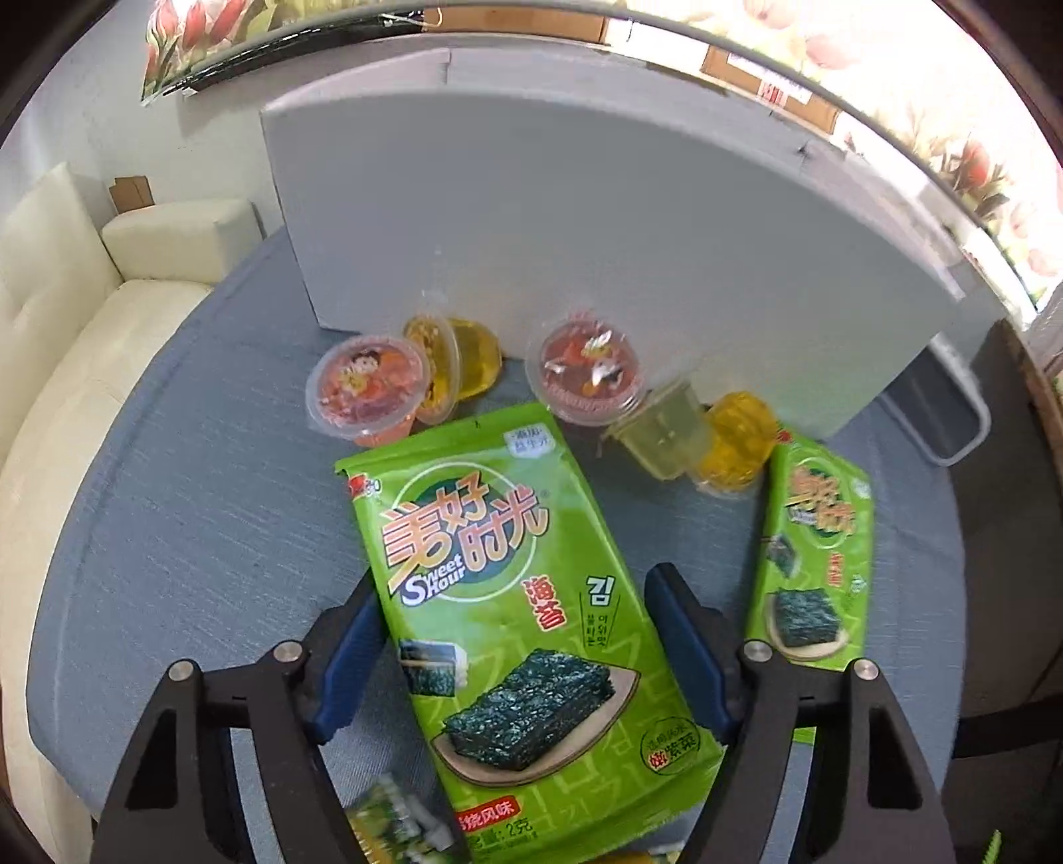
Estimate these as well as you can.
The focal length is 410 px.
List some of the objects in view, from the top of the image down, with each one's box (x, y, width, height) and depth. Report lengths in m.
jelly cup: [404, 314, 98, 111]; 0.158 m
jelly cup: [526, 315, 118, 112]; 0.148 m
jelly cup: [306, 336, 123, 111]; 0.136 m
jelly cup: [607, 379, 104, 102]; 0.151 m
jelly cup: [690, 391, 88, 107]; 0.152 m

